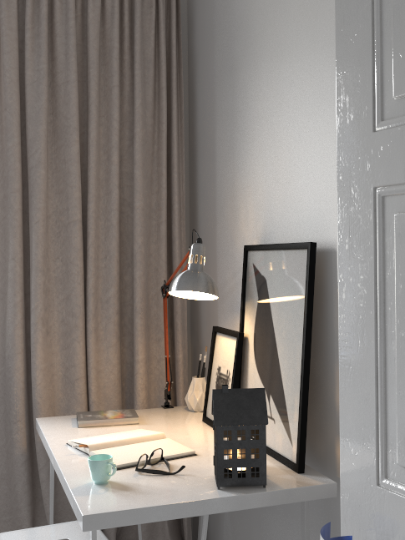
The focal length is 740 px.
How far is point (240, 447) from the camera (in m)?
1.99
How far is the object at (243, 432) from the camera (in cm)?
189.6
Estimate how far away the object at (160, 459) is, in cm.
199.8
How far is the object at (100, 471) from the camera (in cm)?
189.6
